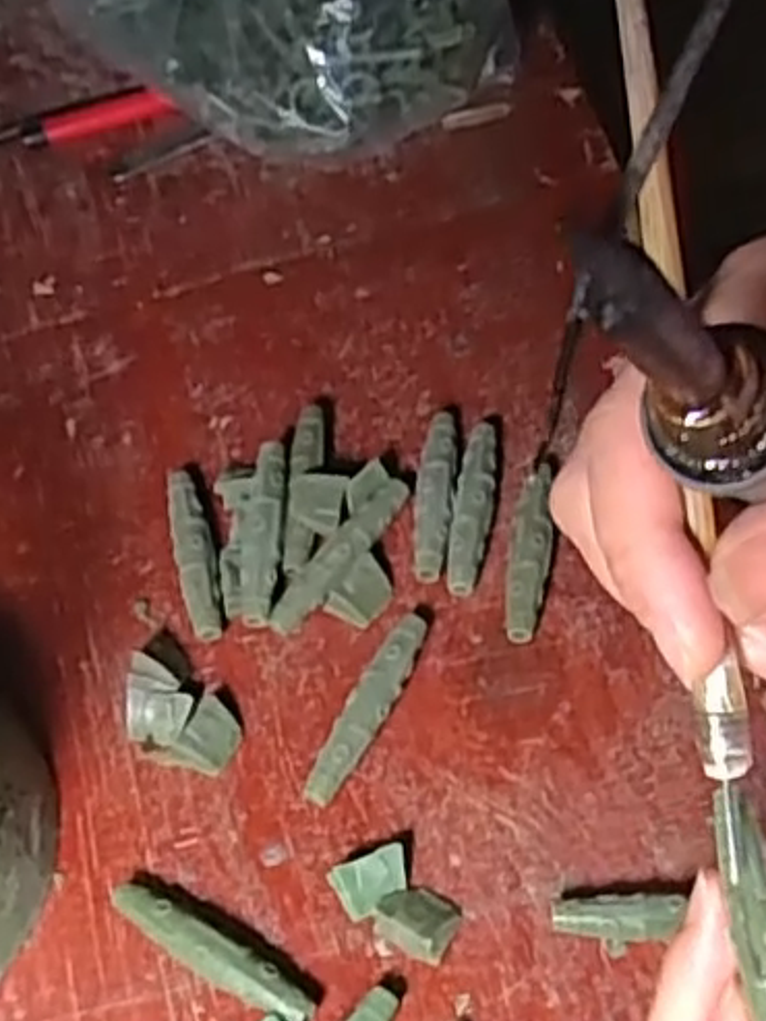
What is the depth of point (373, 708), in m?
0.299
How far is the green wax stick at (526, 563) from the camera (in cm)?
32.6
